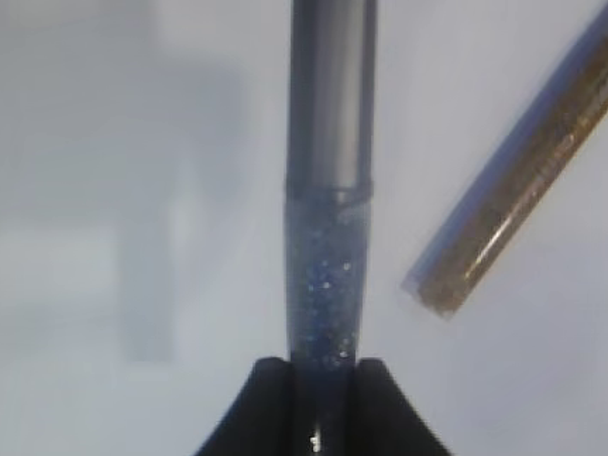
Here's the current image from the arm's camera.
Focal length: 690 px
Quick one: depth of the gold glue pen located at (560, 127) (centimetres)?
Roughly 20.4 centimetres from the viewpoint.
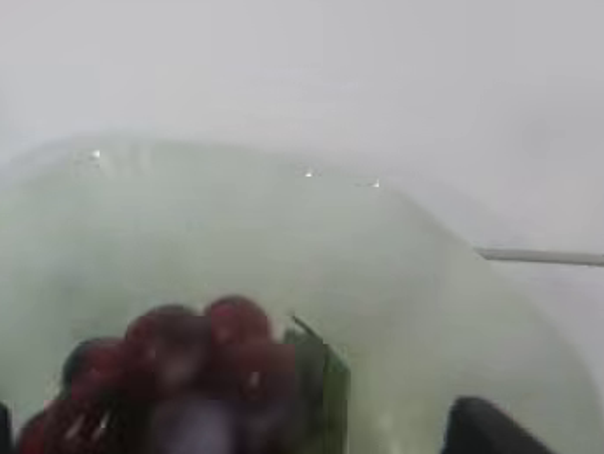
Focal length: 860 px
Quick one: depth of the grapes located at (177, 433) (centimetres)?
Roughly 17.7 centimetres from the viewpoint.
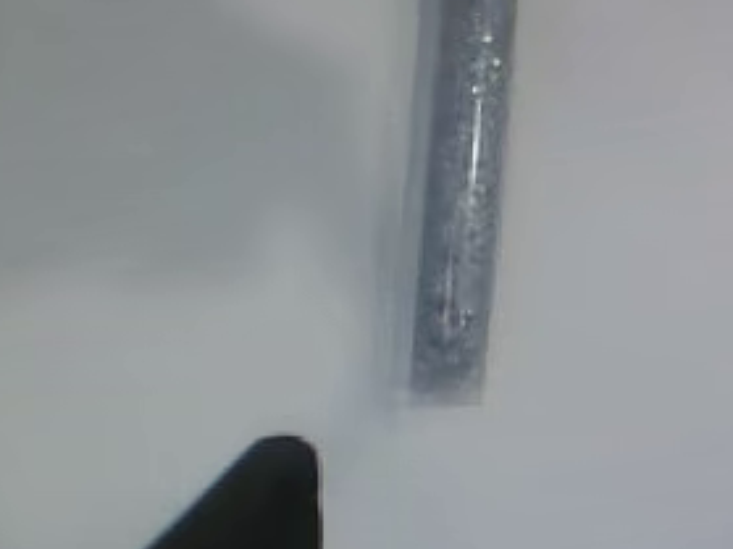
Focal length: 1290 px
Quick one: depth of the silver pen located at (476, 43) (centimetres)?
Roughly 23.0 centimetres from the viewpoint.
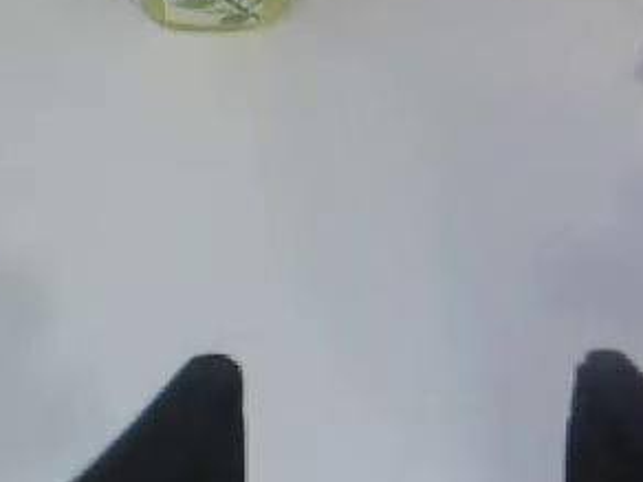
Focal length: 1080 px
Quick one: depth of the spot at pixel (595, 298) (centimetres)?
Roughly 41.7 centimetres from the viewpoint.
